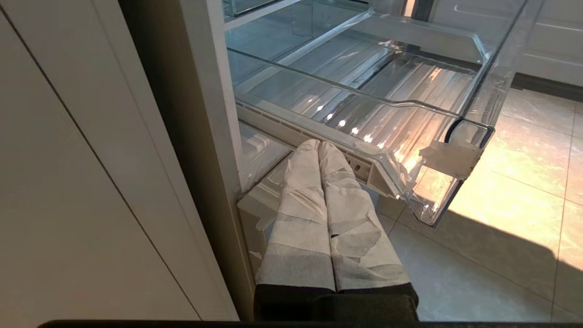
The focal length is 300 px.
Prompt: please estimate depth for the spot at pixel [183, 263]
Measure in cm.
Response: 43.2 centimeters.

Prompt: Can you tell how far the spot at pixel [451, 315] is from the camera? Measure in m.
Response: 1.058 meters.

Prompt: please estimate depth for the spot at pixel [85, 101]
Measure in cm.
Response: 22.9 centimeters.

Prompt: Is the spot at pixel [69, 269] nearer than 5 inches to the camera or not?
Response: No.

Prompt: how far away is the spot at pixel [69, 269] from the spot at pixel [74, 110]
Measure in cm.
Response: 15.8 centimeters.

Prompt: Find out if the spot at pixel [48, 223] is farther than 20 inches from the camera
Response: No.

